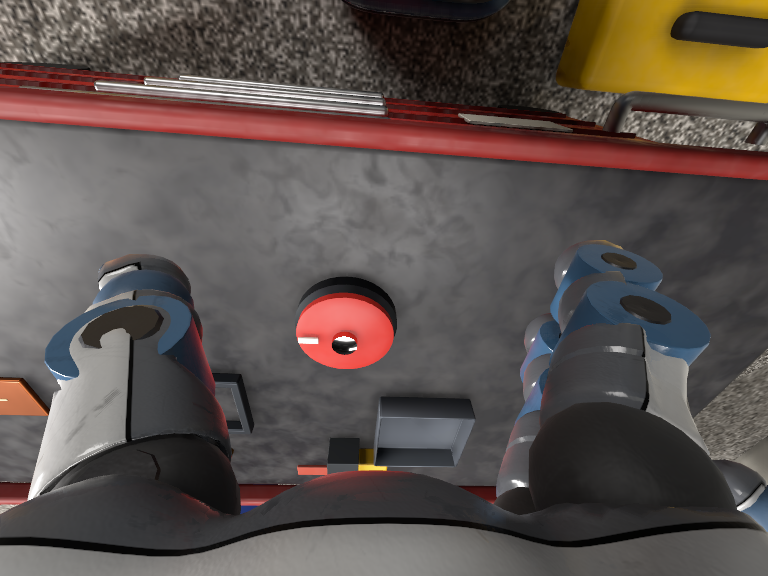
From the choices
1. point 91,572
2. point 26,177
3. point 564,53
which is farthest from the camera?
point 564,53

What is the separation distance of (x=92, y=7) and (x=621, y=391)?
1353 millimetres

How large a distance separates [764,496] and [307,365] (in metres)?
0.41

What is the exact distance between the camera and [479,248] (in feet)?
1.13

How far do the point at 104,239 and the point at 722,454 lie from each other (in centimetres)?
355.0

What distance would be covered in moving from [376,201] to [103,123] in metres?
0.22

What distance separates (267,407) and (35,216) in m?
0.35

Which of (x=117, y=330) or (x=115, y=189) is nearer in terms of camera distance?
(x=117, y=330)

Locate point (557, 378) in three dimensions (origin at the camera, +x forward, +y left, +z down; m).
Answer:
(0.062, -0.033, 0.017)

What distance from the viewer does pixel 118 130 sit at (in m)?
0.27

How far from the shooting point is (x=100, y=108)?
0.24 metres

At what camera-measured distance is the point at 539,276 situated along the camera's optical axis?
0.37 meters

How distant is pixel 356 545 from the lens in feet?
0.09

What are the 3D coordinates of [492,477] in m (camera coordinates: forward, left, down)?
(0.643, -0.215, 0.376)

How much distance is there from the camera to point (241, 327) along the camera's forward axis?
1.311ft

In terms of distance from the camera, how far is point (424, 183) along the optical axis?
304mm

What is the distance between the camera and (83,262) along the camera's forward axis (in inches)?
13.45

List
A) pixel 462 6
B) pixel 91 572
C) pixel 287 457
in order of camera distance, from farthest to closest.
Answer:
pixel 462 6
pixel 287 457
pixel 91 572

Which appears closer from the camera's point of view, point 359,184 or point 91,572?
point 91,572

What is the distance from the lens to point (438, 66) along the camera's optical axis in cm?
94.0

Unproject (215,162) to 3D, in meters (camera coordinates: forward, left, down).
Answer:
(0.288, 0.150, -0.112)

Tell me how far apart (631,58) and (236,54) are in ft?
3.38

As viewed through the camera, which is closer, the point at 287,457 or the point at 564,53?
the point at 287,457
